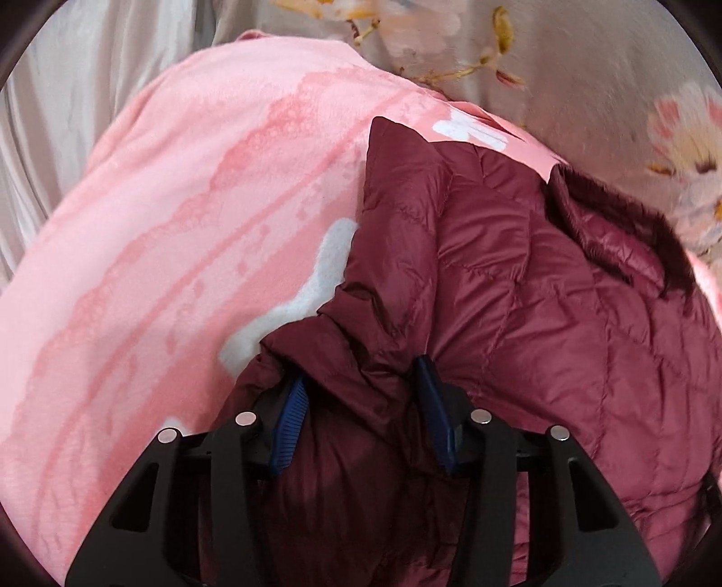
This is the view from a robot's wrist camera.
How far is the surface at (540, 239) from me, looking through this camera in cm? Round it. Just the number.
15
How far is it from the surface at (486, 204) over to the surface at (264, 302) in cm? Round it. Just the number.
15
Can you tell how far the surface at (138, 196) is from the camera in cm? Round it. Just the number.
18
